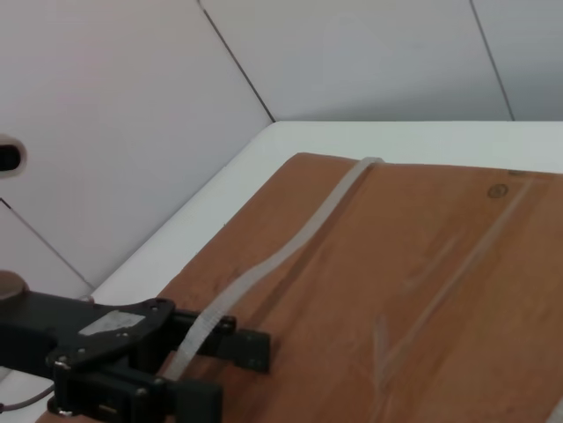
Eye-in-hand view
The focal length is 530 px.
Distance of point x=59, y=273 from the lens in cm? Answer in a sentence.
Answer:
The depth is 74.4 cm.
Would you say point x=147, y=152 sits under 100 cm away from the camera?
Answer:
Yep.
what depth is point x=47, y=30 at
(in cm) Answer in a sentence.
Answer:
It's 69.7 cm away.
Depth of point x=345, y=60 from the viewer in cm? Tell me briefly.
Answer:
72.6 cm from the camera.
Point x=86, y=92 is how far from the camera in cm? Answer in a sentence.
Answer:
Point x=86, y=92 sits about 73.5 cm away.
